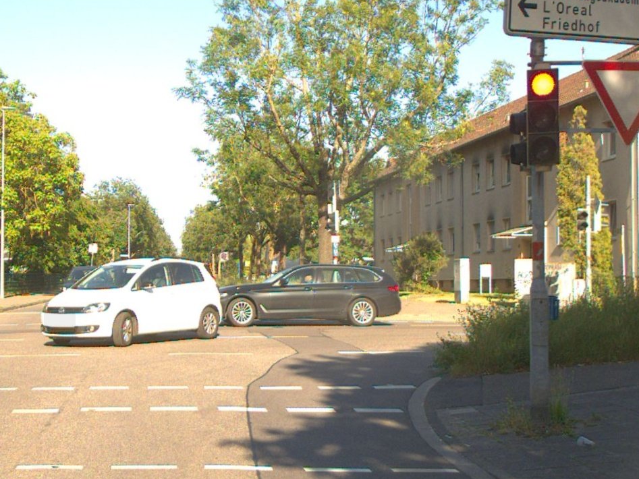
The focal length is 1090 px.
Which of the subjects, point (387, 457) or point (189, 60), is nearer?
point (387, 457)

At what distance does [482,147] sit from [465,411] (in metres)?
42.9

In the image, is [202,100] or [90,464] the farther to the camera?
[202,100]

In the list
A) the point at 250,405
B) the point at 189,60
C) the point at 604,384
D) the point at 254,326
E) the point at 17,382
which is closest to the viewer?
the point at 250,405

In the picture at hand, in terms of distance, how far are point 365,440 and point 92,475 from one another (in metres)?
2.76

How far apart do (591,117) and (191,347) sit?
26.1m

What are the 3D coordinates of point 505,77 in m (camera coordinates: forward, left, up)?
(38.59, -6.37, 5.32)

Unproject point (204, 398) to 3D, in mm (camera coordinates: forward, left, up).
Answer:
(11892, 1270, -1668)

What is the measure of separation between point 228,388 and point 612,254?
23.7 metres

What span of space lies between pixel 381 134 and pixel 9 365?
2249 centimetres

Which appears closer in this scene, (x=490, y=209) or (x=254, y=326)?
(x=254, y=326)

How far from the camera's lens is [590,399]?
11.2m

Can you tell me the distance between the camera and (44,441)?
8983 mm

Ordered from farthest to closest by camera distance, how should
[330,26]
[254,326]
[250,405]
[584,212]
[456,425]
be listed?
1. [330,26]
2. [584,212]
3. [254,326]
4. [250,405]
5. [456,425]

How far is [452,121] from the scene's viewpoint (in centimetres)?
4238

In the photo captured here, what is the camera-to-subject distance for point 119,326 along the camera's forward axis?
19771 millimetres

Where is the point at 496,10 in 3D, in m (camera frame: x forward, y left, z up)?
(10.06, -1.59, 1.97)

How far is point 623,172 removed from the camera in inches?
1549

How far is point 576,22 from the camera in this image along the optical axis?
10085 mm

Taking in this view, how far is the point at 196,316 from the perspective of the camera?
850 inches

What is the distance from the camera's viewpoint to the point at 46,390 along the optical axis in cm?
1273

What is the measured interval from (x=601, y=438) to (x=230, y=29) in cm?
3209

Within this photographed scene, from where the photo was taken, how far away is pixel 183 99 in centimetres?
3859
